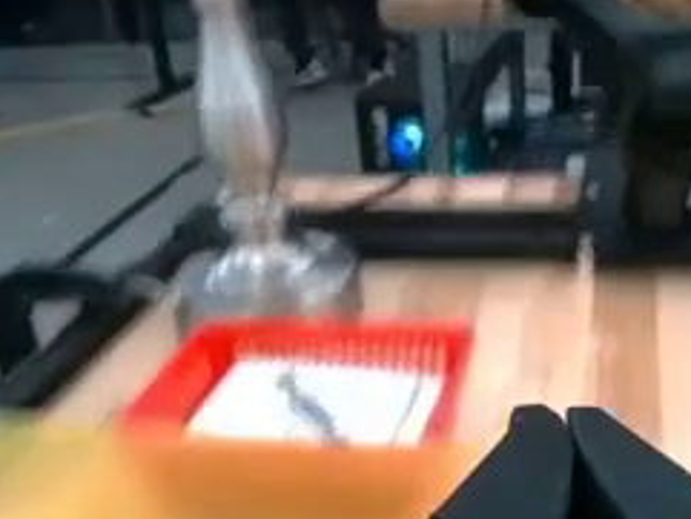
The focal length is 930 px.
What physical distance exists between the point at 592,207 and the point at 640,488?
2.107 ft

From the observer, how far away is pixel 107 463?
16.81 inches

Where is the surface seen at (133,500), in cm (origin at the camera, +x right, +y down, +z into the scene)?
(-9.3, 10.8, 43.0)

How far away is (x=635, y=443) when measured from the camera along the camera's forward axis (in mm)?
91

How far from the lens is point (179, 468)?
1.363ft

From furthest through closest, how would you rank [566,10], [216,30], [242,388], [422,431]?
[566,10] > [216,30] > [242,388] > [422,431]

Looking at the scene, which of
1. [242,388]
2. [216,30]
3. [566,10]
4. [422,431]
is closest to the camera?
[422,431]

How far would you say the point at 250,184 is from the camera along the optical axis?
0.613m

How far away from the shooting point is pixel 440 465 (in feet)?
1.230

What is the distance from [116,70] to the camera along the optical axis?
533.6cm

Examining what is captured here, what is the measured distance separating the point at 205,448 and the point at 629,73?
0.380 meters

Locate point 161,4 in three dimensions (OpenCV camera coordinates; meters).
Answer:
(-0.888, -1.265, 4.842)

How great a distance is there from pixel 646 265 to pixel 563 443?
588 millimetres

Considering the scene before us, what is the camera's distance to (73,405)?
1.882ft

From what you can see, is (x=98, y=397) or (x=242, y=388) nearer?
(x=242, y=388)

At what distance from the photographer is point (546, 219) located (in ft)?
2.351

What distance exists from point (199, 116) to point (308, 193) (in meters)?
0.284

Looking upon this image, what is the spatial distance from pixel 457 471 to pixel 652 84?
1.083 feet

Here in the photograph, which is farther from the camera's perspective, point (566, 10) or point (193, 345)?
point (566, 10)

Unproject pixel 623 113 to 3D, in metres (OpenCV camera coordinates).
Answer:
(0.192, -0.101, 0.625)

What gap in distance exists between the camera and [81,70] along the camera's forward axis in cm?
542.7

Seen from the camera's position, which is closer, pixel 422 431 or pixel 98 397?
pixel 422 431

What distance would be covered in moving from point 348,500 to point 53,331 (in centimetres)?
35.1
